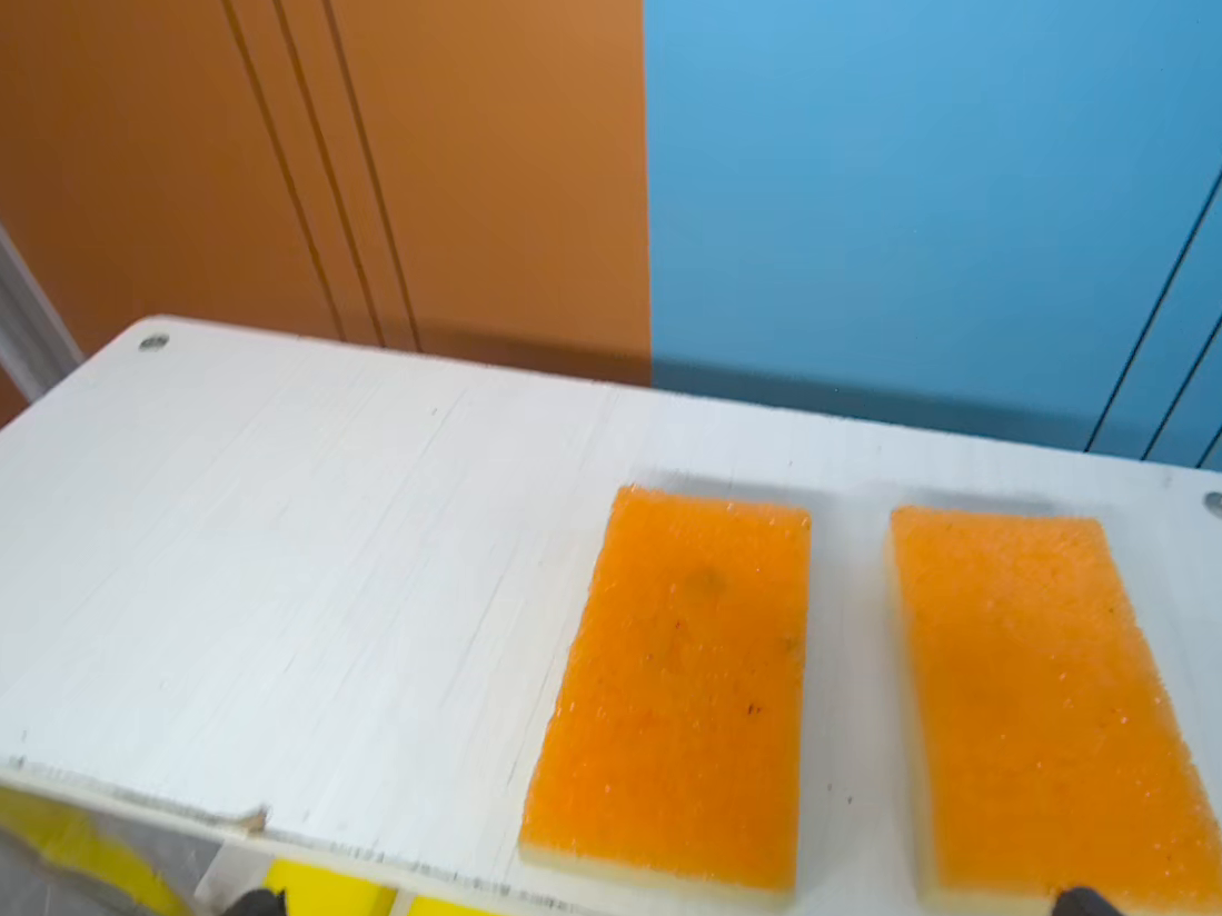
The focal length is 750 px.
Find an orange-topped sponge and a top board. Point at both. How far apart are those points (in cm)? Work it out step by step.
Orange-topped sponge: at (669, 755), depth ≈ 19.4 cm
Top board: at (225, 607), depth ≈ 25.0 cm
Offset across the image ≈ 15.1 cm
Depth offset = 25.0 - 19.4 = 5.6 cm
Distance = √(offset across the image² + depth offset²) = √(15.1² + 5.6²) = 16.1 cm
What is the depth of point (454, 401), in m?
0.322
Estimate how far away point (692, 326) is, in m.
0.548
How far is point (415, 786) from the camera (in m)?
0.209
